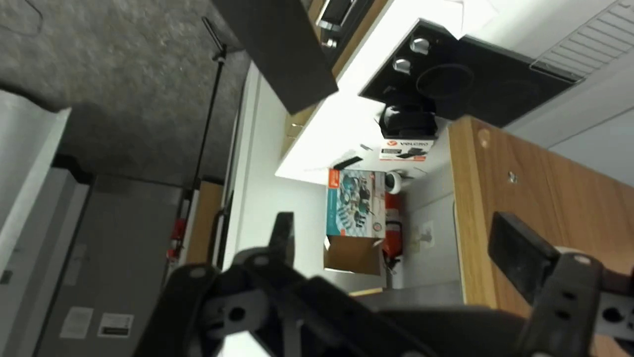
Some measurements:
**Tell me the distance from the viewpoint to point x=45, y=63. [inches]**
97.1 inches

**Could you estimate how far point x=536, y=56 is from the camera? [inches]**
33.3 inches

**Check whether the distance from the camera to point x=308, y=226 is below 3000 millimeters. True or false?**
true

